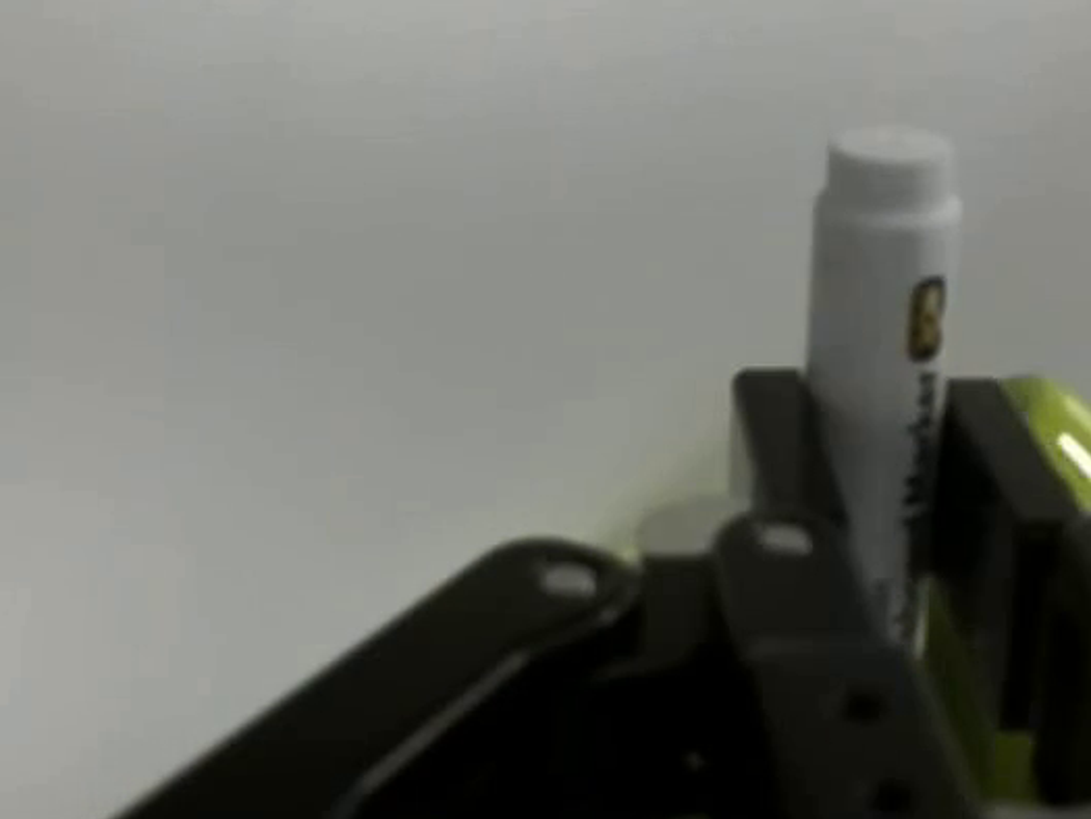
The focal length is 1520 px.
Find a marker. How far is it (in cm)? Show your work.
Location: (888, 204)
Opposite edges: (805, 376), (942, 389)
Apparent size = sqrt((942 - 805)^2 + (389 - 376)^2) = 138 px
True size: about 1.4 cm
Depth = focal length * true size / apparent size = 1520 * 1.4 / 138 = 15.4 cm
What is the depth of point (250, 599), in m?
0.259
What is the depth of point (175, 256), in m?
0.259
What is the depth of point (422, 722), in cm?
10.3
